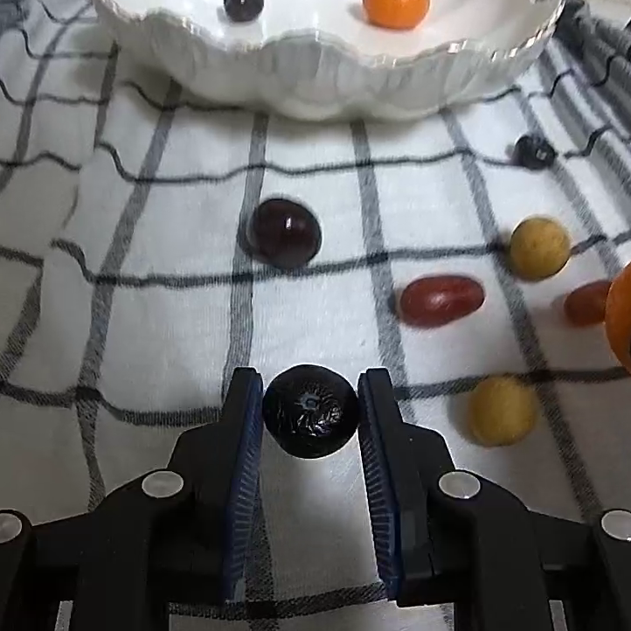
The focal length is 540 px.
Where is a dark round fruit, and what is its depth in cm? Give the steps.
Location: (308, 404)
Edge pixels: (276, 377), (343, 444)
Apparent size = sqrt((343 - 276)**2 + (444 - 377)**2) = 95 px
Actual size ~ 2.1 cm
Distance from the camera = focal length * actual size / apparent size = 540 * 2.1 / 95 = 11.9 cm
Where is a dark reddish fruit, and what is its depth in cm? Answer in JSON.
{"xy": [429, 301], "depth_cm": 18.8}
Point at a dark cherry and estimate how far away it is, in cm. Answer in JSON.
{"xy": [245, 2], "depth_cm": 32.9}
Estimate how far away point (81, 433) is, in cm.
14.5
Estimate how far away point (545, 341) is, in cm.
19.1
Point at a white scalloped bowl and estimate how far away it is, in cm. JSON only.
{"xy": [308, 57], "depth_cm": 20.0}
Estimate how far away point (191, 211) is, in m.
0.225
